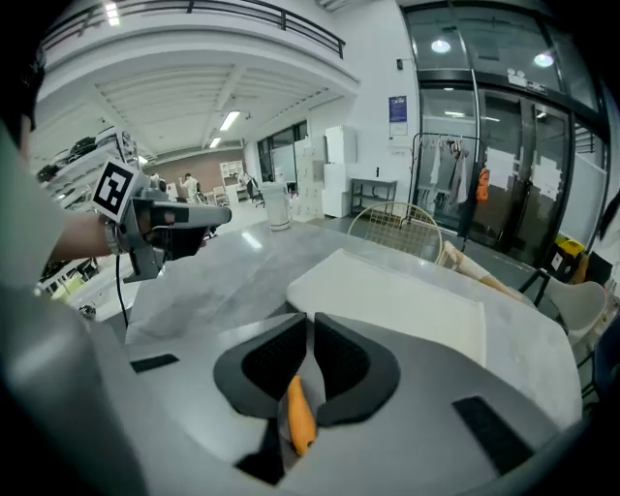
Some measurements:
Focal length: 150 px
Could you figure out which of pixel (303, 146) and pixel (399, 265) is farther away?
A) pixel (303, 146)
B) pixel (399, 265)
A
Hey, which is nearer the camera, pixel (402, 126) or pixel (254, 196)?
A) pixel (254, 196)
B) pixel (402, 126)
B
How far off is pixel (218, 246) from whoever took this picture?
A) 0.3m
B) 0.5m
B
Distance of pixel (385, 254) from the lens?
A) 0.8m
B) 0.4m
B
If I drew a straight line from pixel (218, 246) to pixel (254, 196), how long would it be?
A) 5.6m
B) 3.5m
A
Let me know the depth of pixel (367, 150).
A) 3.3m
B) 4.9m
C) 2.3m
D) 7.2m
C
How far is it from pixel (303, 146) over to pixel (385, 254)?
A) 0.4m
B) 0.8m
C) 1.6m
D) 3.2m
D
